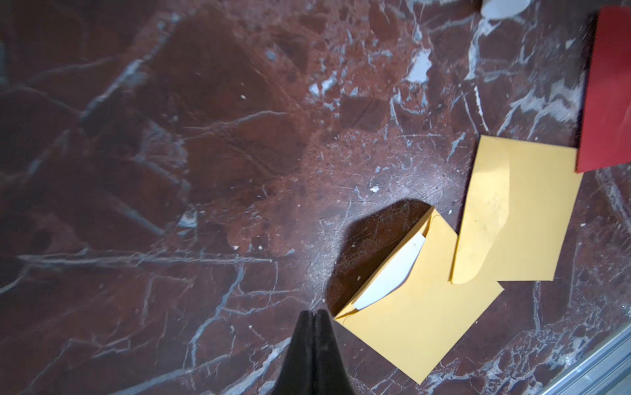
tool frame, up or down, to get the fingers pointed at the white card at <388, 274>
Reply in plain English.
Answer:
In gripper coordinates, pointing straight at the white card at <388, 274> requires the gripper to move down.
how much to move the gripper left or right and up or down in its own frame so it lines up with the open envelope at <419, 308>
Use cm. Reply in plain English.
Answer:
To center the open envelope at <419, 308> on the tool axis, the gripper moves 8.8 cm right and 7.3 cm down.
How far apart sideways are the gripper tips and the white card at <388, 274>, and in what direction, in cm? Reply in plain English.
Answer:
The left/right gap between the gripper fingers and the white card at <388, 274> measures 5.7 cm right.
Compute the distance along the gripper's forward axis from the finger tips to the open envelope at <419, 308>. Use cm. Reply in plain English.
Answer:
The axial distance from the jaws to the open envelope at <419, 308> is 6.2 cm.
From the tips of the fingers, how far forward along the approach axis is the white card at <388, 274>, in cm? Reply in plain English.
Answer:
Along the tool axis, the white card at <388, 274> sits beyond the tool tip by 6.3 cm.
